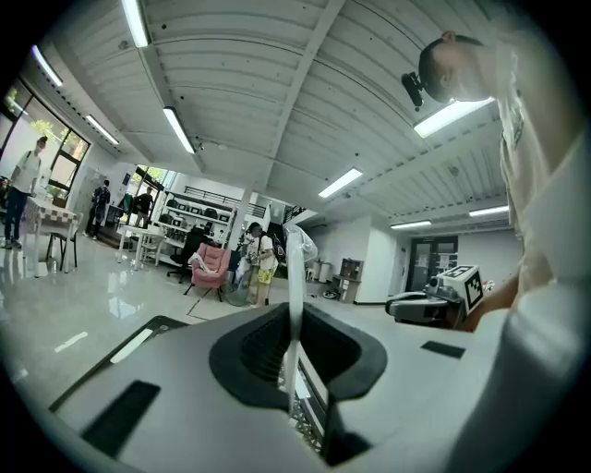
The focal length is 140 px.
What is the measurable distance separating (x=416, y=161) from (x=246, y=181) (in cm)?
404.5

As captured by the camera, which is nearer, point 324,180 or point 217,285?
point 217,285

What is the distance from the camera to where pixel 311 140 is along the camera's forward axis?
6.607 feet

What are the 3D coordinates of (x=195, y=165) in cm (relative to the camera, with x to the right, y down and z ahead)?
(-290.5, -205.8, 328.9)

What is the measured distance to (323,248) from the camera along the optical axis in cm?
598.6

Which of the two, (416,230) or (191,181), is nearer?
(416,230)

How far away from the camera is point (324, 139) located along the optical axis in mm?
1916

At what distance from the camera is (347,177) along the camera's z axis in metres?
2.148

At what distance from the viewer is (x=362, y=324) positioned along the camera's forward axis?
7.484ft

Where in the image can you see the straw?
(293, 277)

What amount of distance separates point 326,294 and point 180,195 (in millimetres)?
5014

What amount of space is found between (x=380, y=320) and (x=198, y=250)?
414.0 centimetres

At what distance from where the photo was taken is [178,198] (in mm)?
3121

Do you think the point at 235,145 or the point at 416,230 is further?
the point at 416,230

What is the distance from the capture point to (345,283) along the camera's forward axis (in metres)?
3.872

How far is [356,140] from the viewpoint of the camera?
177.4cm

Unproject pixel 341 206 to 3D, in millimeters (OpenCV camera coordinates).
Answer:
(1446, -943, 4208)

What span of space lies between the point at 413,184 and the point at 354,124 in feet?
6.008
